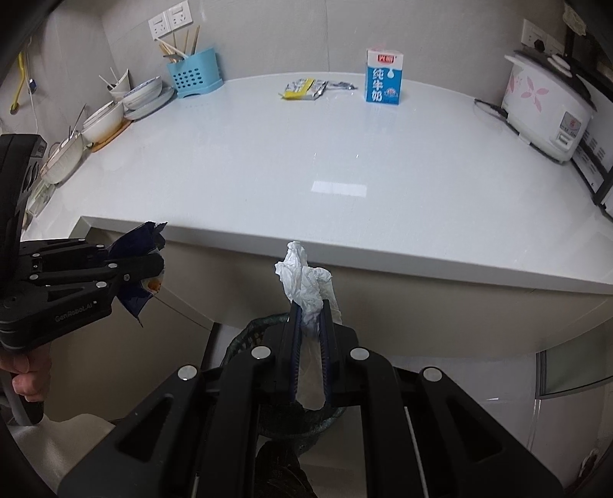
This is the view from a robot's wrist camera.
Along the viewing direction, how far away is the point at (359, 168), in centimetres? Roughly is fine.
The point at (359, 168) sits about 27 centimetres away.
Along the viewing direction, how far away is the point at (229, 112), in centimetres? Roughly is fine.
The point at (229, 112) sits about 40 centimetres away.
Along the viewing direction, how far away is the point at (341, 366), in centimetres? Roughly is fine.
The point at (341, 366) sits about 7 centimetres away.
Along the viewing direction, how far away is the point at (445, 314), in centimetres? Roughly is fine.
The point at (445, 314) sits about 35 centimetres away.
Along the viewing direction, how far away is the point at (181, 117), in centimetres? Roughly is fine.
The point at (181, 117) sits about 43 centimetres away.
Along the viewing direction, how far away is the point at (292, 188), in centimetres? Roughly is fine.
The point at (292, 188) sits about 25 centimetres away.
